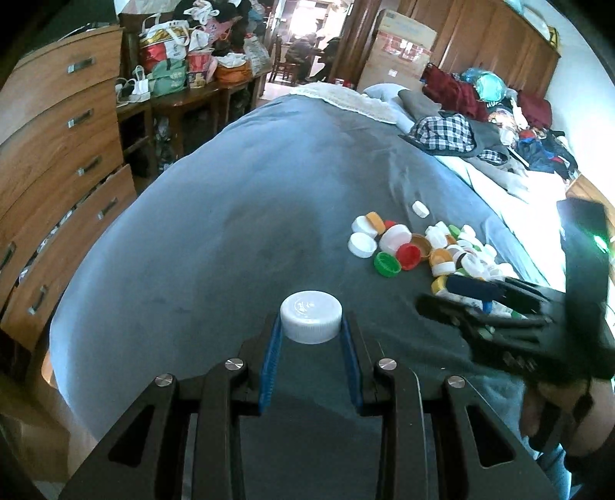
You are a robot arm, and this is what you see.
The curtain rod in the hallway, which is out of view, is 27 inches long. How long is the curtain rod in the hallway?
27 inches
Need to know the nearer one: the point at [225, 85] or the point at [247, 438]. Reply in plain English.
For the point at [225, 85] versus the point at [247, 438], closer to the camera is the point at [247, 438].
How distant is the grey bedspread @ [231, 231] from the white bottle cap @ [310, 321]? Reply in plain English.
Between the white bottle cap @ [310, 321] and the grey bedspread @ [231, 231], the distance is 146 millimetres.
The grey bedspread @ [231, 231] — depth? Reply in plain English.
The distance between the lens and the grey bedspread @ [231, 231] is 220 millimetres.
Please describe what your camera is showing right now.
My gripper is holding a white cap above a bed with a grey-blue cover, where a pile of colourful caps lies near another hand-held gripper, with clothes, drawers and bags around the room.
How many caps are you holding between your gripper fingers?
I'm holding one cap between my gripper fingers.
Guess how far the point at [458, 249] is from the lens. Reply in plain English.
In this image, the depth of the point at [458, 249] is roughly 269 millimetres.
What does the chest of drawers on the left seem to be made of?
It seems to be made of wood.
